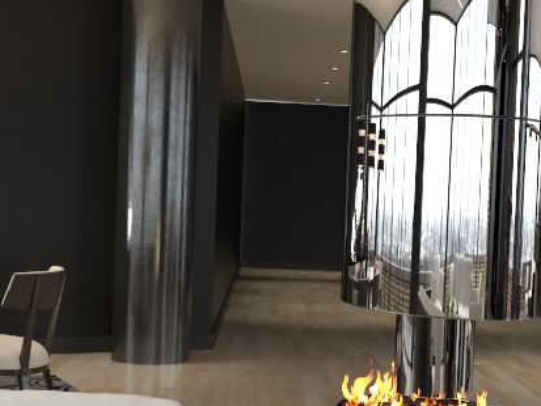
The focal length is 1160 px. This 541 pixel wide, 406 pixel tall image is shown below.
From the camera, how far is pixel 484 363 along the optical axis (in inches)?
344

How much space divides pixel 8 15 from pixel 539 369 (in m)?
4.61

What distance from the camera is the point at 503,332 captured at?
35.8ft

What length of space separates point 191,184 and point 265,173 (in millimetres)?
10748

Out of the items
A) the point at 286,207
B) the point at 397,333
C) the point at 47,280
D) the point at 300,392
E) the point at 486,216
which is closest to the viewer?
the point at 486,216

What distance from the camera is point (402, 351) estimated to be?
3670 mm

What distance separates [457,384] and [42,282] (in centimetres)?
281

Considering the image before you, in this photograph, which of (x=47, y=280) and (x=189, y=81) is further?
(x=189, y=81)

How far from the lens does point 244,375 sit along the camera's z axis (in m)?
7.88

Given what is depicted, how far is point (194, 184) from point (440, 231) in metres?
5.23

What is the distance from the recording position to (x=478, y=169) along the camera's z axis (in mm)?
3299

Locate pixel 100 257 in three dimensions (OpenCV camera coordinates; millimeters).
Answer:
(-1246, 406, 8786)

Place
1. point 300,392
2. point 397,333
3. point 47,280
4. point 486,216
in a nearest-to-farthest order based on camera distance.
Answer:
1. point 486,216
2. point 397,333
3. point 47,280
4. point 300,392

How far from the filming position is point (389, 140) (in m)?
3.47

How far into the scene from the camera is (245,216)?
62.8ft

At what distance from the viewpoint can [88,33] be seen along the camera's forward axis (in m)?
8.72

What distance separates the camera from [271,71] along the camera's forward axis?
14.4 meters

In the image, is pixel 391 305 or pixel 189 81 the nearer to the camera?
pixel 391 305

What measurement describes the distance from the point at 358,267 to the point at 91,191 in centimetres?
538

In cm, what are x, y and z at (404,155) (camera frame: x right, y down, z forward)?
(40, -14, 342)

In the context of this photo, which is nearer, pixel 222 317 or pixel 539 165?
pixel 539 165

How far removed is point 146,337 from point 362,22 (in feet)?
16.2

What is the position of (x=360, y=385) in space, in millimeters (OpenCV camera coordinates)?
(309, 627, 3946)
